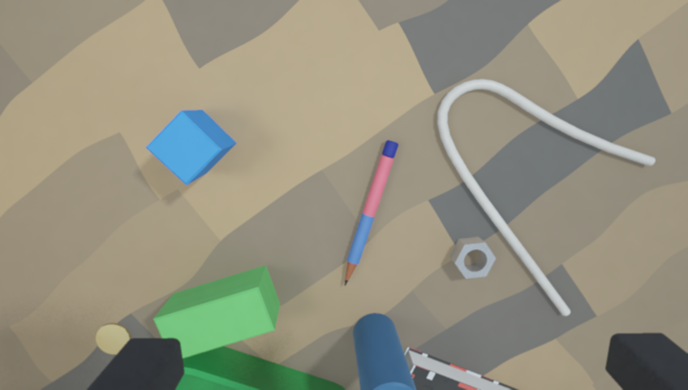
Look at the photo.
From the point at (49, 255) to the block @ (191, 145) it is 15 cm.
distance from the point at (663, 188) to the nut @ (479, 264) is roughly 15 cm
From the camera's viewpoint, the closer of the coin @ (112, 338) and the block @ (191, 145) is the block.
Given the nut @ (479, 264) and the cylinder @ (380, 355), the farther one from the lens is the nut.
The z-distance from the camera to the pen @ (371, 206) is 29 cm.
The point at (443, 241) sits 31 cm from the camera.
The direct distance between the point at (119, 10) and the pen @ (371, 206) works out to 20 cm.
